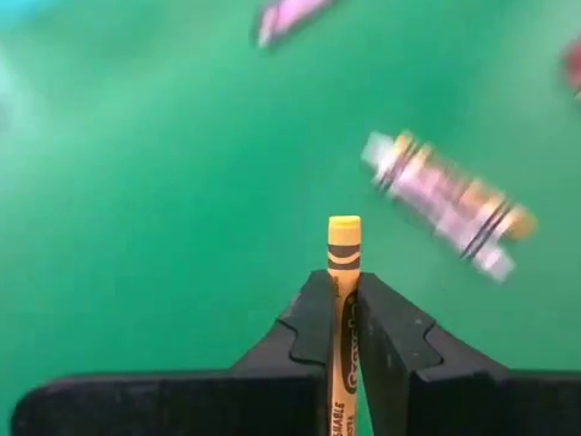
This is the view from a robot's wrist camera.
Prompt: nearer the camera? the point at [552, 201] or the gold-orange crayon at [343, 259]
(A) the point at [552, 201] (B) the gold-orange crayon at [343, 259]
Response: (B)

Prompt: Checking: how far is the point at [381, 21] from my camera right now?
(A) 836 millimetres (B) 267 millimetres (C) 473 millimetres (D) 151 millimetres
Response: (B)

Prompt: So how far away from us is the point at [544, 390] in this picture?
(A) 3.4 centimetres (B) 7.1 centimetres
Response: (A)

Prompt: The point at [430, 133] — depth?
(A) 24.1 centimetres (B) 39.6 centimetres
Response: (A)

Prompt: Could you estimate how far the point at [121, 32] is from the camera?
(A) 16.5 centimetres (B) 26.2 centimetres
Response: (B)

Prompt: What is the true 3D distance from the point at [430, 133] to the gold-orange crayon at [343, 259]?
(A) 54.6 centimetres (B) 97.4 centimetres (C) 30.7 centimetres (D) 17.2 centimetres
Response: (D)

